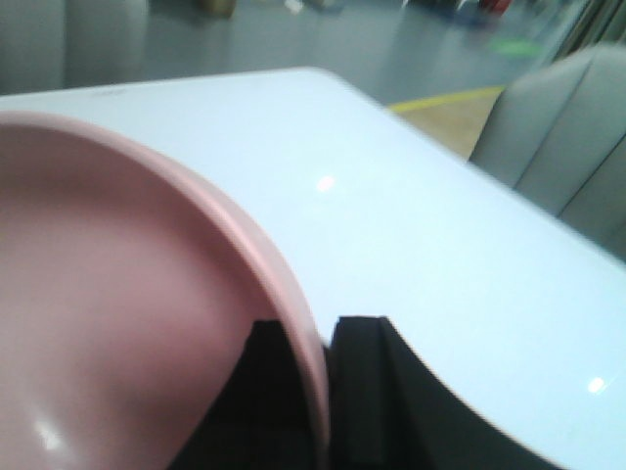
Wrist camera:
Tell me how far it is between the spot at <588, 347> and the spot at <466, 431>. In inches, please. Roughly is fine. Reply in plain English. Straight-line distance, the spot at <588, 347> to the spot at <466, 431>: 19 in.
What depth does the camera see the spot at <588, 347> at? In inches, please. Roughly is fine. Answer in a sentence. The spot at <588, 347> lies at roughly 19 in from the camera.
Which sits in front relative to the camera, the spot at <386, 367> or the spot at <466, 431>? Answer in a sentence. Measured from the camera, the closer of the spot at <386, 367> and the spot at <466, 431> is the spot at <466, 431>.
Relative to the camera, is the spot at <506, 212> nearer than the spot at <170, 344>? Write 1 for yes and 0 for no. 0
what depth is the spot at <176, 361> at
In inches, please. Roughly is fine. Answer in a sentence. The camera sees the spot at <176, 361> at a depth of 5 in.
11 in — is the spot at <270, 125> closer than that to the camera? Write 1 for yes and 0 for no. 0
